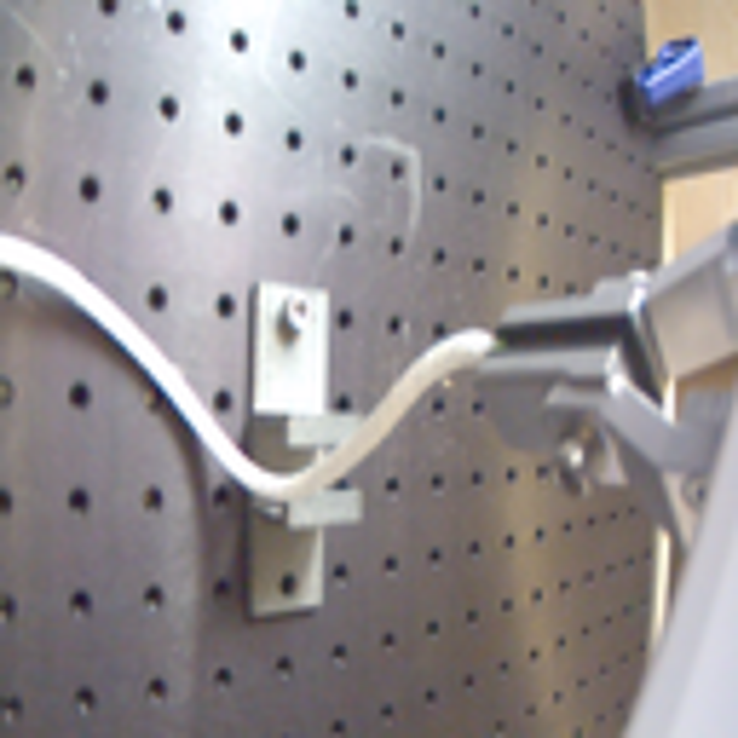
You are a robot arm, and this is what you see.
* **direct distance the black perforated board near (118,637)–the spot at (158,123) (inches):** 5
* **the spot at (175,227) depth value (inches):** 7
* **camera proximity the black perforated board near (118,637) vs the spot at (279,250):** black perforated board near (118,637)
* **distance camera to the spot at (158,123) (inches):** 7
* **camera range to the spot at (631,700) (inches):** 14
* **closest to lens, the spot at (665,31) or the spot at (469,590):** spot at (469,590)
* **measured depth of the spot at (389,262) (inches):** 9
